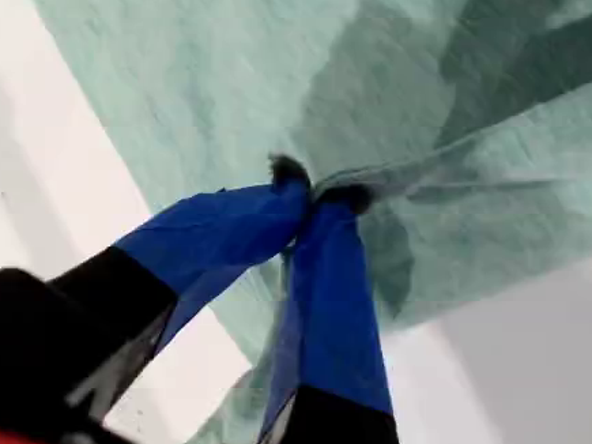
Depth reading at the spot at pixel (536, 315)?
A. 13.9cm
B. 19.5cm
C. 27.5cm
B. 19.5cm
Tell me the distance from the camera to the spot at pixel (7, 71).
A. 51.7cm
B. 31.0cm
B. 31.0cm
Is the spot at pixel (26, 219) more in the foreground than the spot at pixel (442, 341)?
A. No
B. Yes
A. No
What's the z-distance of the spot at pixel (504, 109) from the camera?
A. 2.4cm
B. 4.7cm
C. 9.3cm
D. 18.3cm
D. 18.3cm
